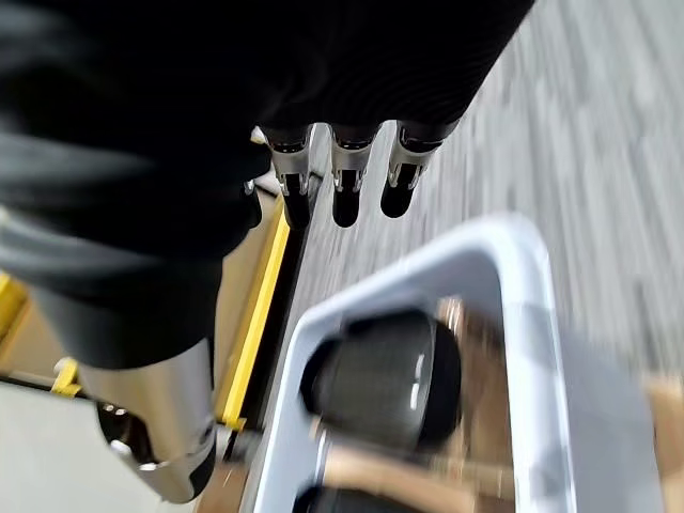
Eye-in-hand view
* **depth gap pixel <461, 190> vs pixel <445, 409>:** 650 mm
* **depth gap pixel <431, 189> vs pixel <207, 417>:** 930 mm
* **depth gap pixel <588, 133> vs pixel <168, 305>:** 595 mm
* **measured distance pixel <431, 189> to pixel <588, 133>:** 411 mm
* **pixel <559, 230> depth estimate:** 644 mm
